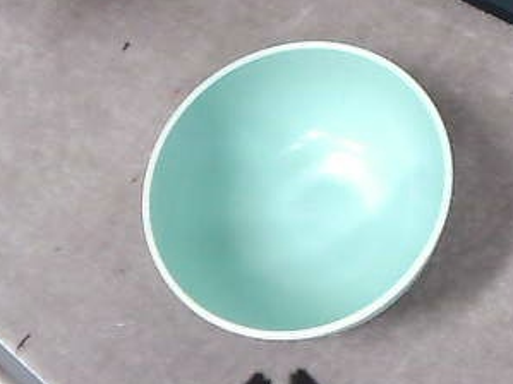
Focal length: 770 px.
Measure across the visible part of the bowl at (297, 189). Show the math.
True size ≈ 11.6 cm
Edges: (297, 43), (297, 338)
Apparent size = 338 - 43 = 295 px
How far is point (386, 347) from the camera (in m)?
0.315
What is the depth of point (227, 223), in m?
0.337
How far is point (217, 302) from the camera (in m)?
0.299
